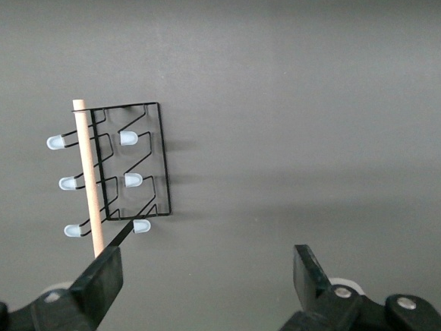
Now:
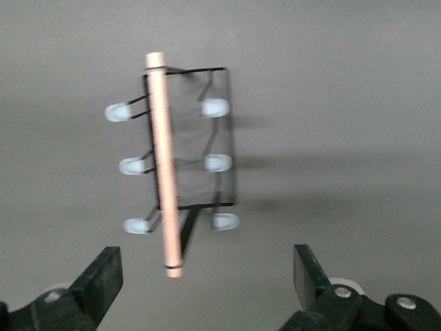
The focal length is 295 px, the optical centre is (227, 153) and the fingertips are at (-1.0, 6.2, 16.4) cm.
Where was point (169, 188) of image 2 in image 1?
[93, 200]
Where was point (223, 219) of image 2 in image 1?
[140, 223]
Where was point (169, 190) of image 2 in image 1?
[93, 201]
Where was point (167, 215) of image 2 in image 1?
[91, 221]
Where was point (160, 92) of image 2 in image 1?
[82, 128]
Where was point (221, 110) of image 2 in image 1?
[134, 139]
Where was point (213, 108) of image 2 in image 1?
[128, 138]
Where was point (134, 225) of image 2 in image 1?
[70, 229]
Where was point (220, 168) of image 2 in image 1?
[136, 184]
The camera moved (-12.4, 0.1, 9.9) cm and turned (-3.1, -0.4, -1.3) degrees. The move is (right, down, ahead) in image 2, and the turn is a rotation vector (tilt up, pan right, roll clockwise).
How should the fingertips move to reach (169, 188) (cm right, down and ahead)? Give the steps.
Same point in image 1: (93, 200)
Lens distortion: small
Without the rotation = (93, 200) rotated by (3.1, 0.4, 1.3) degrees = (96, 181)
Disparity in x = 96 - 169 = -73 px
Pixels from centre = 96 - 227 = -131 px
Depth = (focal length * move right - pixels from centre * move ahead) / disparity = (295 * (-12.4) - (-131) * 9.9) / (-73) = (-3658 - (-1296.9)) / (-73) = -2361.1 / (-73) = 32.3 cm
Right of the camera = (x - centre x) * depth / focal length = (169 - 227) * 32.3 / 295 = -6.4 cm
Down from the camera = (y - centre y) * depth / focal length = (188 - 153) * 32.3 / 295 = 3.8 cm
Offset = (right, down, depth) - fingertips = (-6.4, 3.8, 32.3) - (-1.0, 6.2, 16.4) = (-5.4, -2.4, 15.9) cm
Between the fingers? no
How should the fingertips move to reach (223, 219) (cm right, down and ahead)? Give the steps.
Same point in image 1: (140, 223)
Lens distortion: small
Without the rotation = (140, 223) rotated by (3.1, 0.4, 1.3) degrees = (142, 204)
Disparity in x = 142 - 223 = -81 px
Pixels from centre = 142 - 227 = -85 px
Depth = (focal length * move right - pixels from centre * move ahead) / disparity = (295 * (-12.4) - (-85) * 9.9) / (-81) = (-3658 - (-841.5)) / (-81) = -2816.5 / (-81) = 34.8 cm
Right of the camera = (x - centre x) * depth / focal length = (223 - 227) * 34.8 / 295 = -0.5 cm
Down from the camera = (y - centre y) * depth / focal length = (219 - 153) * 34.8 / 295 = 7.8 cm
Offset = (right, down, depth) - fingertips = (-0.5, 7.8, 34.8) - (-1.0, 6.2, 16.4) = (0.5, 1.6, 18.4) cm
Between the fingers? no
